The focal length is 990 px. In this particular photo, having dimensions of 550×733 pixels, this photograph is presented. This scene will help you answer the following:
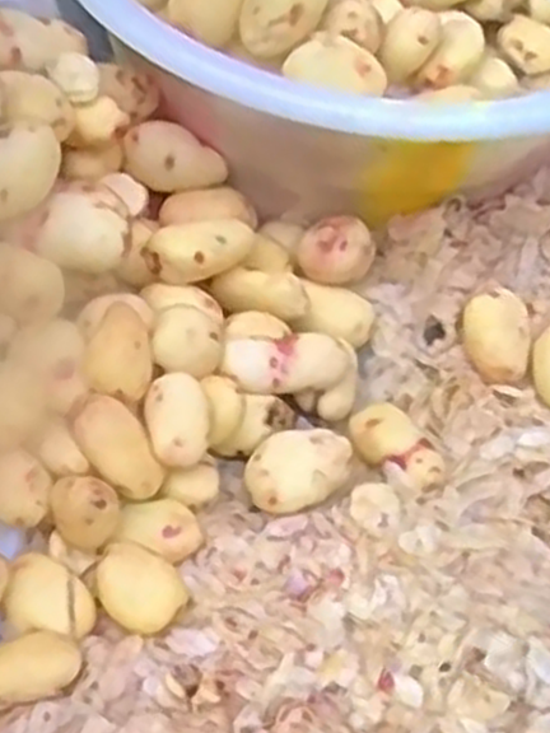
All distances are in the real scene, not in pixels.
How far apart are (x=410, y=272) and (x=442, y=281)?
0.035 m

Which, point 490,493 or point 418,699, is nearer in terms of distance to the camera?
point 418,699

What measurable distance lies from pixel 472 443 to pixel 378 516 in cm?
12.1

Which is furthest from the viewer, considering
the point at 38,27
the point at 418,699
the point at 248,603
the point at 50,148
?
the point at 38,27

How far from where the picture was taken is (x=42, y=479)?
76.3 cm

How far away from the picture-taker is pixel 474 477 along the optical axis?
2.841 feet

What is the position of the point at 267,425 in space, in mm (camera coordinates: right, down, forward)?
(-7, 54, 881)

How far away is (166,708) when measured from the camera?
660 mm

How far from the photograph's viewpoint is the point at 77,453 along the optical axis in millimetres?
775

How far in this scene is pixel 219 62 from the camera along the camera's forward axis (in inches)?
34.70

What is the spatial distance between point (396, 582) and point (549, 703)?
14.2 cm

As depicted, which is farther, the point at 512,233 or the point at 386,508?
the point at 512,233

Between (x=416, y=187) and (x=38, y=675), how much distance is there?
0.567m

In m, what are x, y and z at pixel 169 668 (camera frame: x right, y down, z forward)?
(-0.075, 0.216, 0.687)

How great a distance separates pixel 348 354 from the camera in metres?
0.896

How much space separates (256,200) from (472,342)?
0.870 feet

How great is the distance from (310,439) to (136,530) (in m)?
0.168

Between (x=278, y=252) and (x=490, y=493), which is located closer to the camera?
(x=490, y=493)

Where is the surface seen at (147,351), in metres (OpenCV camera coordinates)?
(-0.107, -0.011, 0.825)

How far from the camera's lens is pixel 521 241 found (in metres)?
1.028

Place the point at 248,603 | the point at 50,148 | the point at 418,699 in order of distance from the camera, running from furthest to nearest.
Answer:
the point at 50,148 → the point at 248,603 → the point at 418,699

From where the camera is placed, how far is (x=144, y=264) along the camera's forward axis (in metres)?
0.909

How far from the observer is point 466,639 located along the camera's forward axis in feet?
2.385
